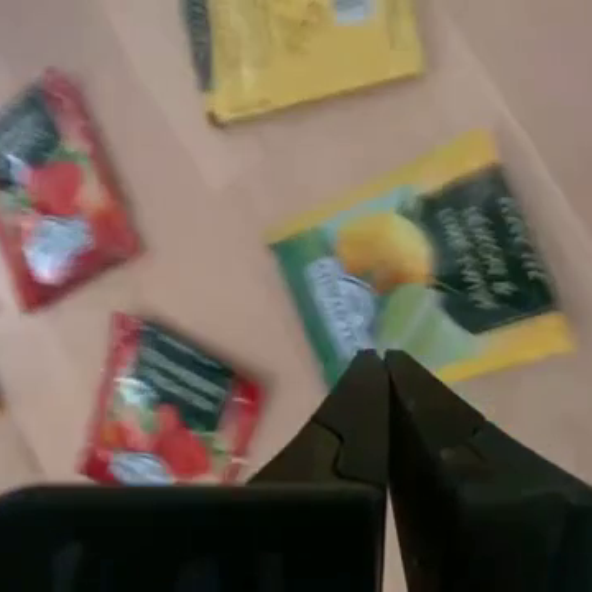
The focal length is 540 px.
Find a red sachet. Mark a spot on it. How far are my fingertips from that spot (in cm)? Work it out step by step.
Where the fingertips would meet: pixel (386, 384), depth ≈ 10.9 cm
Red sachet: pixel (32, 155), depth ≈ 20.5 cm
Forward = object depth − fingertip depth = 20.5 − 10.9 = 9.6 cm
Right of the fingertips ≈ -12.7 cm
Down from the fingertips ≈ -7.2 cm
Straight-line distance = √(forward² + right² + down²) = √(9.6² + (-12.7)² + (-7.2)²) = 17.5 cm
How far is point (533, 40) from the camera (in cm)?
13.9
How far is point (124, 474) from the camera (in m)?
0.208
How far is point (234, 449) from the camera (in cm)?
18.9
